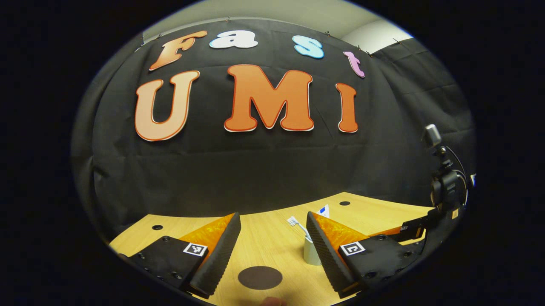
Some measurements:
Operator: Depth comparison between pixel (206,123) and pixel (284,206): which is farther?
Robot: Pixel (284,206).
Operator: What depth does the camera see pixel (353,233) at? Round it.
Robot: 8 cm.
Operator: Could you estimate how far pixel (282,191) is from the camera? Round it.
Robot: 60 cm.
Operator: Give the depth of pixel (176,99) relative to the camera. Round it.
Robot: 40 cm.
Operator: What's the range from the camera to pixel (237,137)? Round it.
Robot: 52 cm.
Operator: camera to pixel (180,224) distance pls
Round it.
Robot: 41 cm.
